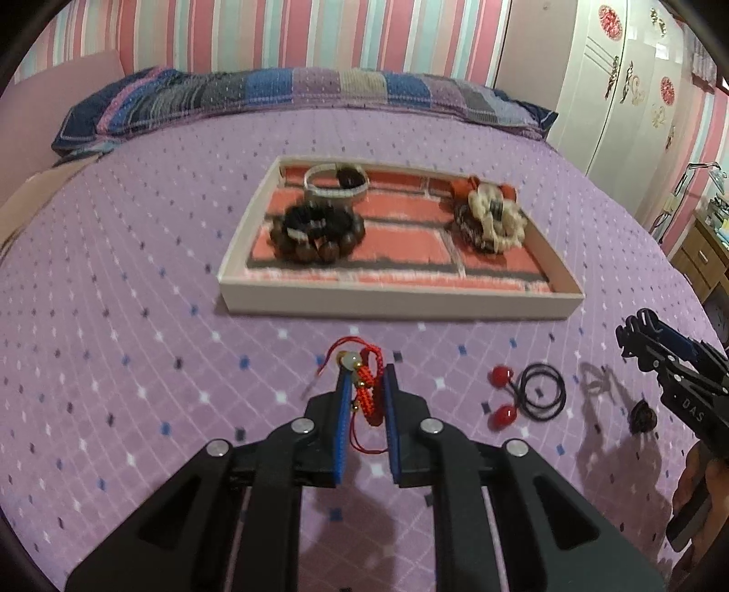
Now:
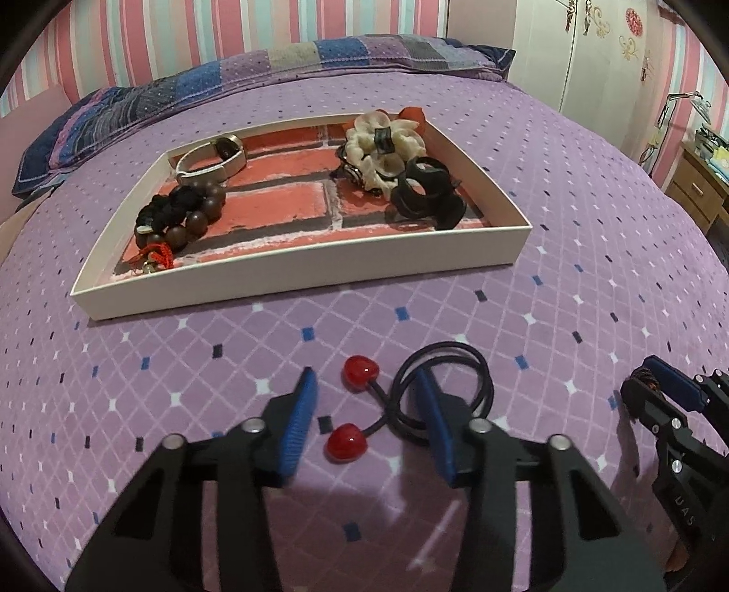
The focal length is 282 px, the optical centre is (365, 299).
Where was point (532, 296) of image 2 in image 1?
[578, 341]
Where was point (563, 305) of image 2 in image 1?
[595, 348]
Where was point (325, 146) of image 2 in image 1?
[427, 196]
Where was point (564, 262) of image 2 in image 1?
[596, 320]
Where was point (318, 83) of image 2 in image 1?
[387, 118]
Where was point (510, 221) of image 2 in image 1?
[569, 289]
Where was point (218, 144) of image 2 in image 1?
[341, 170]
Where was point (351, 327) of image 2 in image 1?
[487, 348]
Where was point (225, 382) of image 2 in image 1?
[410, 379]
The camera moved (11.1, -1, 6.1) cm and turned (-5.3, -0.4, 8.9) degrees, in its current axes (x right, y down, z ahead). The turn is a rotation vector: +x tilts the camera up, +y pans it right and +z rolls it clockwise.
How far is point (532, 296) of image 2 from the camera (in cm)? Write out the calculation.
In image 1: (578, 341)
Lens distortion: too large to triangulate
Depth ≈ 16.6 cm
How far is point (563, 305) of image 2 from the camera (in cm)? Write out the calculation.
In image 1: (595, 348)
Lens distortion: too large to triangulate
Depth ≈ 16.0 cm
